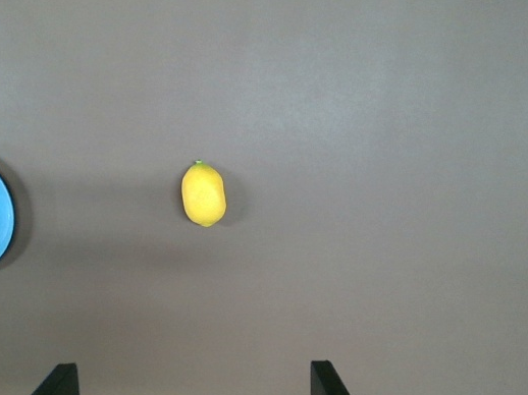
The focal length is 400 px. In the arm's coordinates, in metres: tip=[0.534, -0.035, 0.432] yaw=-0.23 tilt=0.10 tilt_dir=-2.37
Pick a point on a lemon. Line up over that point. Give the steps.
Lemon: pixel (202, 186)
Spot straight below the gripper: (225, 210)
Offset right in the image ≈ -0.031 m
Offset up in the image ≈ 0.035 m
Image right, in the arm's axes = (cos(yaw), sin(yaw)) = (cos(-0.23), sin(-0.23)) = (0.974, -0.228)
Image up, in the arm's axes = (-sin(yaw), cos(yaw)) = (0.228, 0.974)
Move = offset right × image right + offset up × image up = -0.031 × (0.974, -0.228) + 0.035 × (0.228, 0.974) = (-0.022, 0.041) m
Target = tip + move = (0.534, -0.035) + (-0.022, 0.041) = (0.512, 0.006) m
Distance to move = √((-0.022)² + 0.041²) = 0.047 m
Lined up already (within 0.02 m)? 0.047 ≥ 0.02, so no
